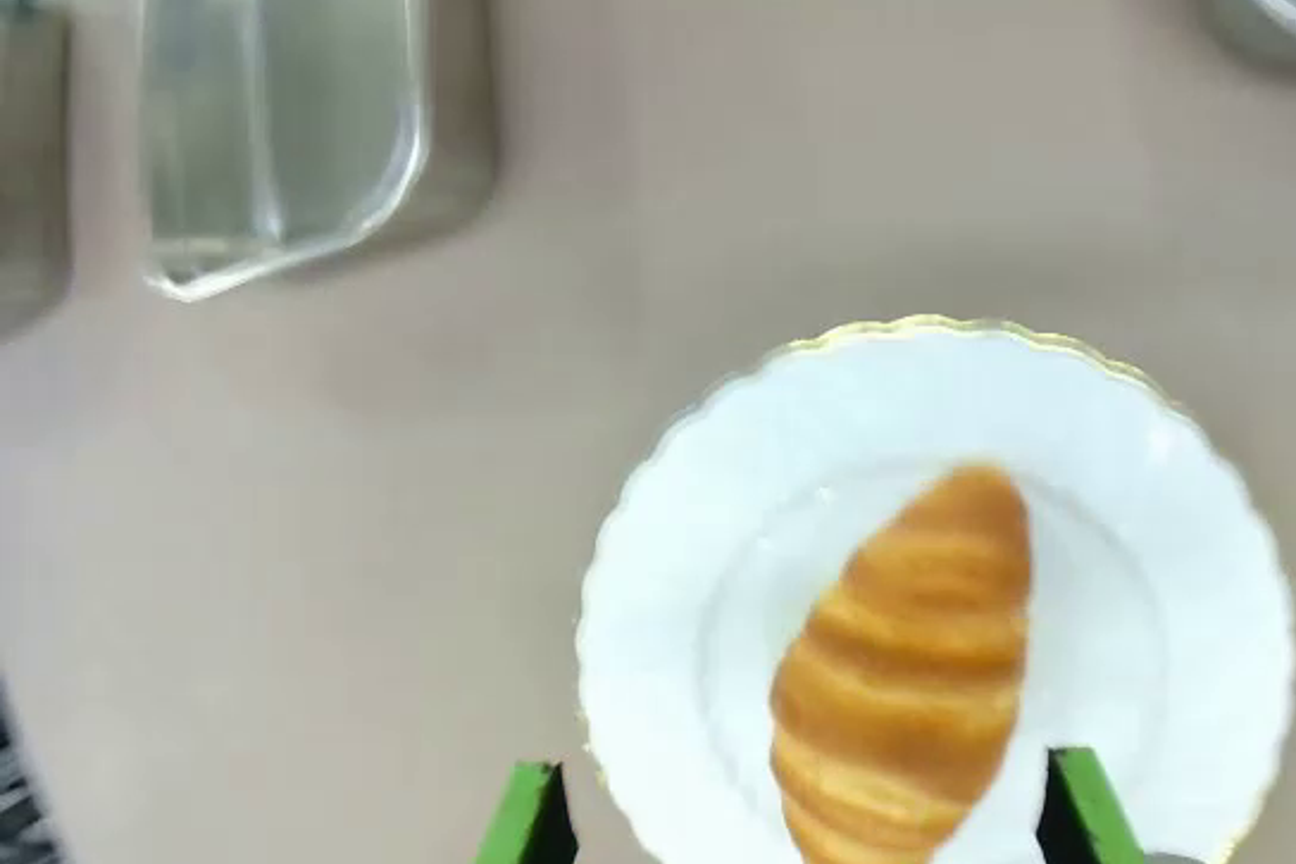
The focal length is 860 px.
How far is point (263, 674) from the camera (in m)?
0.33
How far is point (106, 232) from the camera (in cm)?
29.9
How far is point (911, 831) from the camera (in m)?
0.23
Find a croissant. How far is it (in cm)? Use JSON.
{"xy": [904, 679], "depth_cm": 21.7}
